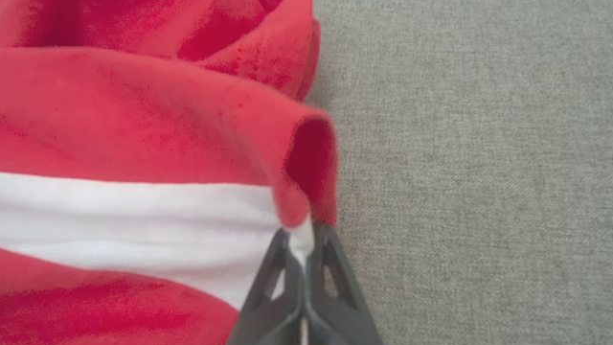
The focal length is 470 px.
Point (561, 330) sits 0.11 m from the camera.
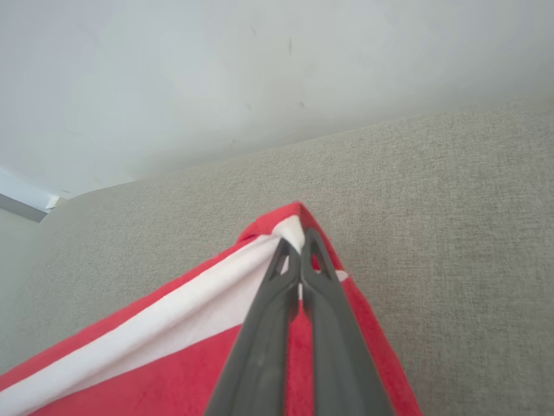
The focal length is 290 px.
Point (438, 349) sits 0.11 m from the camera.
